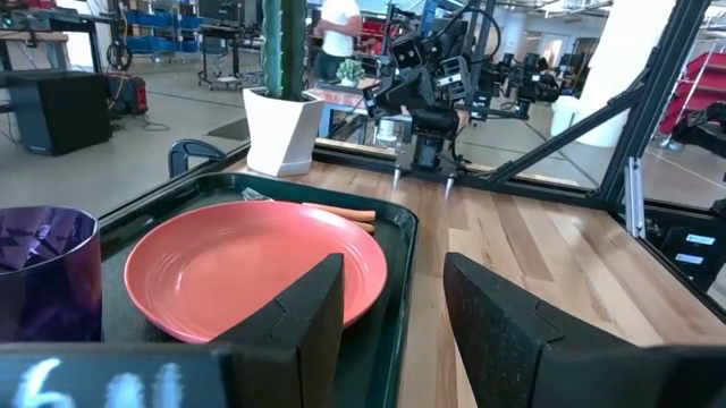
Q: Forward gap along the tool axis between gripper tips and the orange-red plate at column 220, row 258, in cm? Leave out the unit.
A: 26.7
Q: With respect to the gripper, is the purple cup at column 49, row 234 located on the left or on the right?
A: left
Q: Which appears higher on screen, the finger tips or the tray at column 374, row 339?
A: the finger tips
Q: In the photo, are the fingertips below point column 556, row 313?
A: no
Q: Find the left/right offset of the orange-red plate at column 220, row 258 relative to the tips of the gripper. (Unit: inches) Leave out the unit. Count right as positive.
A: -6.8
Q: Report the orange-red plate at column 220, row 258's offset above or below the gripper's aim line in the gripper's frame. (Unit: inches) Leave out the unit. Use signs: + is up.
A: -5.4
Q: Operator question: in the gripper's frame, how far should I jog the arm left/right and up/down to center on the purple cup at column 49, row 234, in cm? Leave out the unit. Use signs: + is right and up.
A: [-23.3, -4.9]
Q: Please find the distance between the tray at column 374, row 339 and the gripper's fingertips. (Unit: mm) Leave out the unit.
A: 247
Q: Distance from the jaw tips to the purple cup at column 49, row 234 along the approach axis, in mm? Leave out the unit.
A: 136
